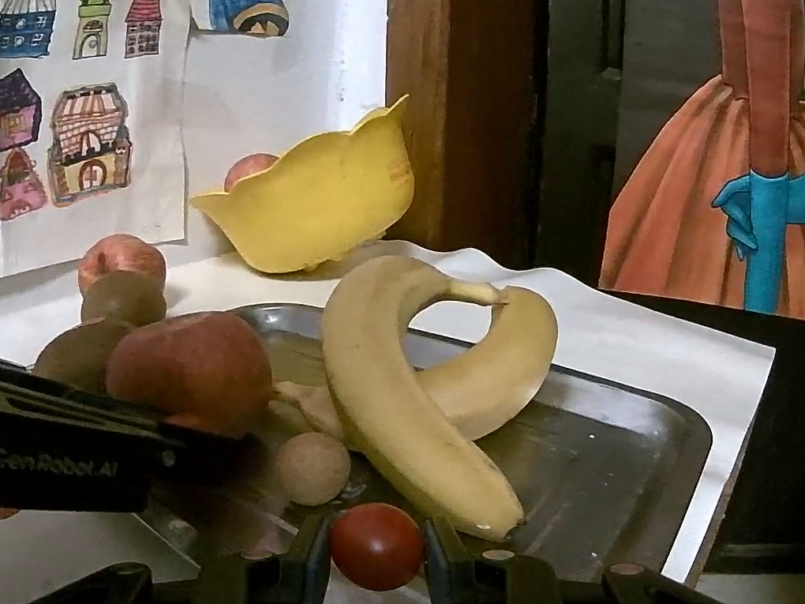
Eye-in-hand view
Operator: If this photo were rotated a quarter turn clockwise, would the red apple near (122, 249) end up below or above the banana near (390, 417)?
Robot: above
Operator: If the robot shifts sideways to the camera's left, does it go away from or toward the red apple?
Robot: toward
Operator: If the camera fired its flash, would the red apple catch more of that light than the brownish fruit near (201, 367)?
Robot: no
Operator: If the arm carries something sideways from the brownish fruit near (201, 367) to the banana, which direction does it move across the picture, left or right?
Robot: right
